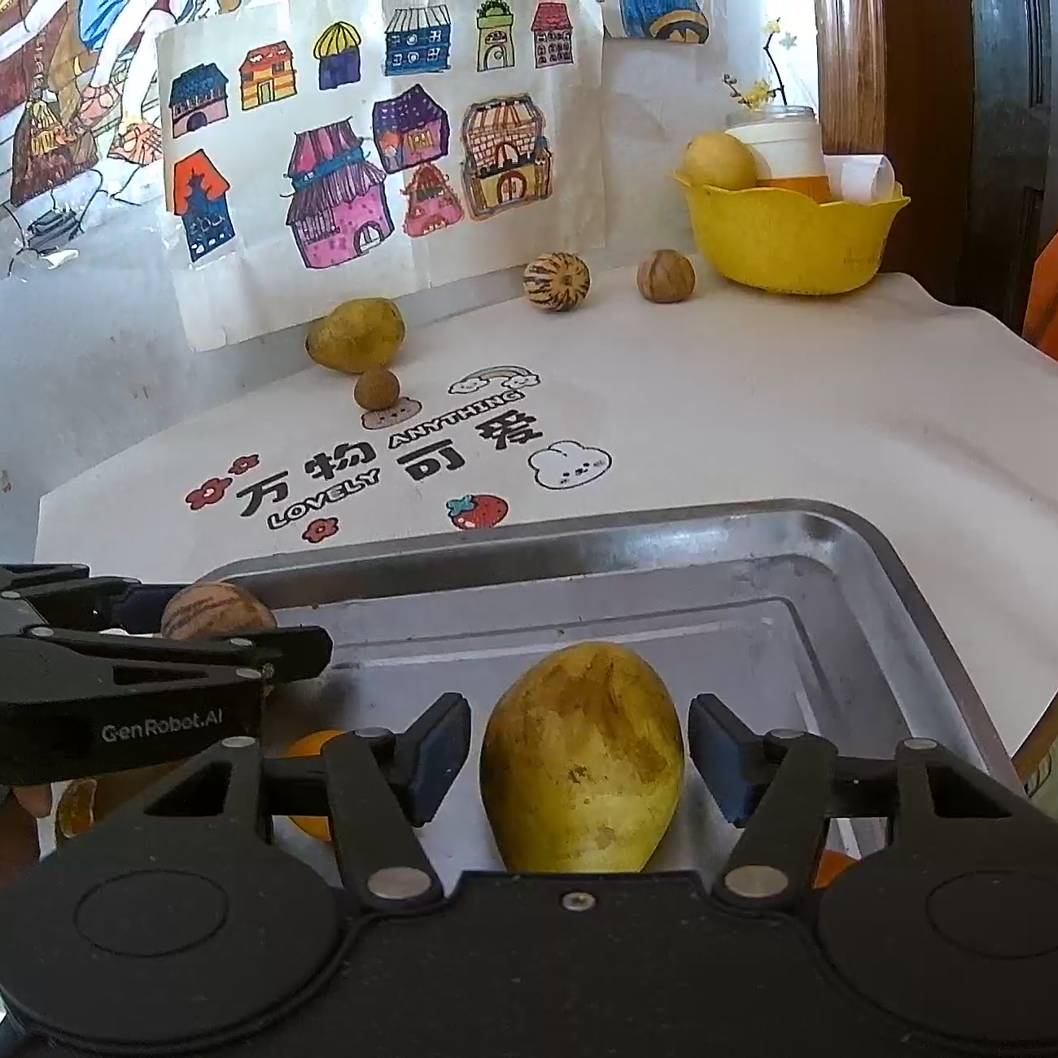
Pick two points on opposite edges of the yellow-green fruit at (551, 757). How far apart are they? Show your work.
Physical span: about 4.3 cm
Opposite edges: (480, 759), (683, 756)
Span in the image = sqrt((683 - 480)^2 + (759 - 756)^2) = 203 px
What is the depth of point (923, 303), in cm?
44.5
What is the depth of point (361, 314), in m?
0.380
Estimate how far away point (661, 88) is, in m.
0.434
